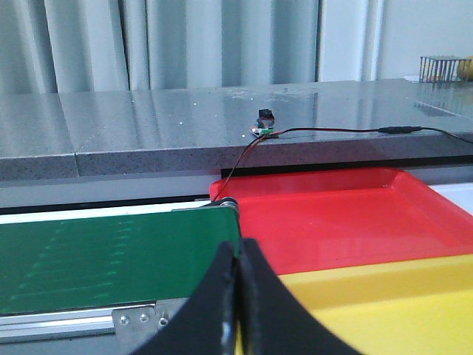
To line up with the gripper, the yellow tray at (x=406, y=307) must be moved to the left in this image.
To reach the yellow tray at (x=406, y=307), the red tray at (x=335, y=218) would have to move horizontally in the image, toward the right.
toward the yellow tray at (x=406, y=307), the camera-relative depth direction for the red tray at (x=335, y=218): closer
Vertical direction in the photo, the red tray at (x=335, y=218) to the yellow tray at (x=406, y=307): down.
